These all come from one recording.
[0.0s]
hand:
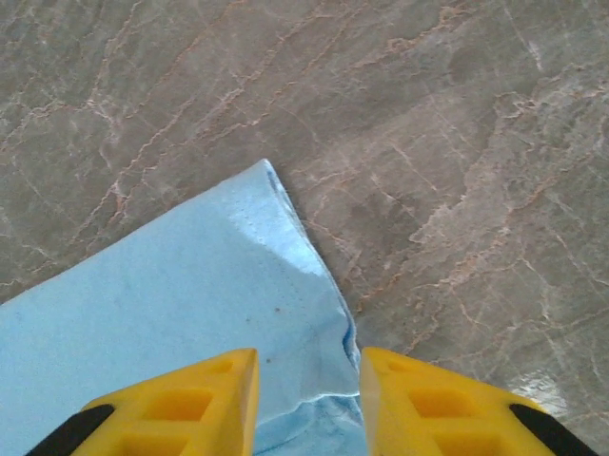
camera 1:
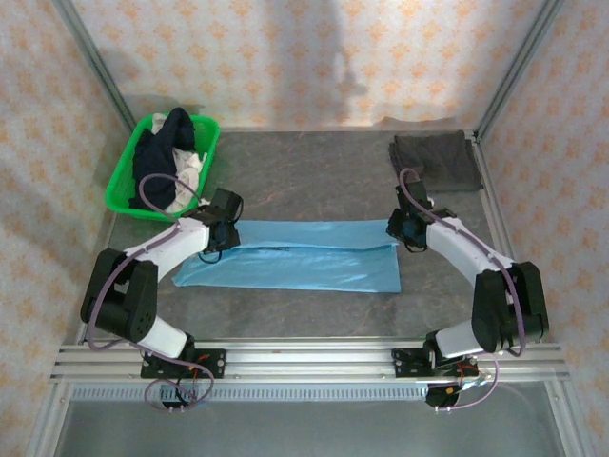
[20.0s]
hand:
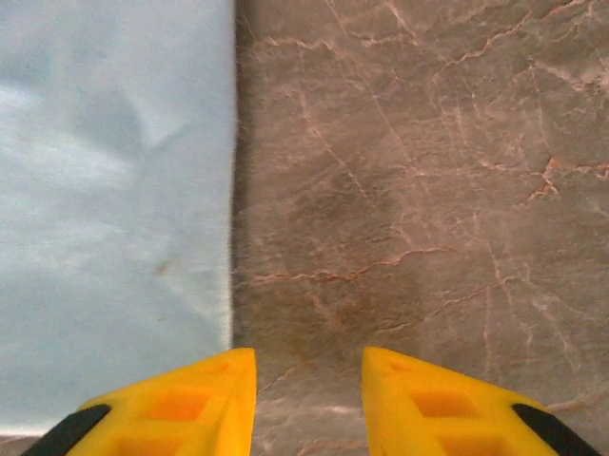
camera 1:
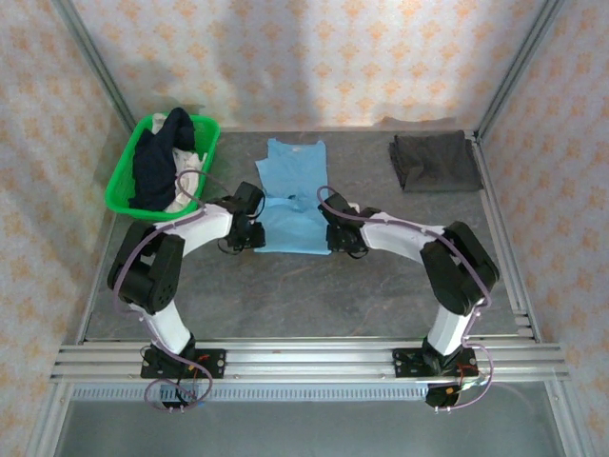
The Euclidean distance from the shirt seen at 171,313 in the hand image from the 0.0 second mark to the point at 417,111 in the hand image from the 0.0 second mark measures 14.0 centimeters.
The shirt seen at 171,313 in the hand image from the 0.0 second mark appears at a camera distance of 17.2 centimeters.
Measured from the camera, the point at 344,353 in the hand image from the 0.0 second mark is 15.7 centimeters away.
